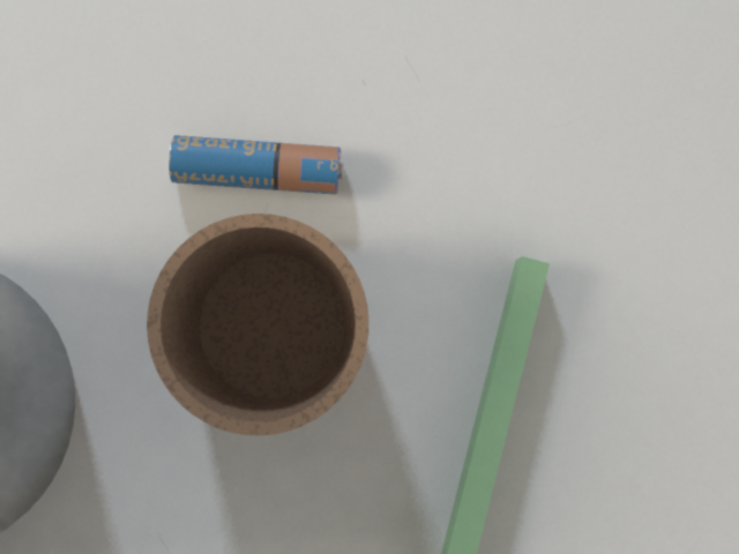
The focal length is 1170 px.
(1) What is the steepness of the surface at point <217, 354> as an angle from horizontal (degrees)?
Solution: 0 deg
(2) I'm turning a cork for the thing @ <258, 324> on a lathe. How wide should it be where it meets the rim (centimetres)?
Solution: 5.0cm
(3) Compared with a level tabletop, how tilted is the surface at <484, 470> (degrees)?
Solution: 0 deg
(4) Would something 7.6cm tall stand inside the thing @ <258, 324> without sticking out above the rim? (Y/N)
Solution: N
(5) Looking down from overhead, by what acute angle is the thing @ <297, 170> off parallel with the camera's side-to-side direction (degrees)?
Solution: 4 deg
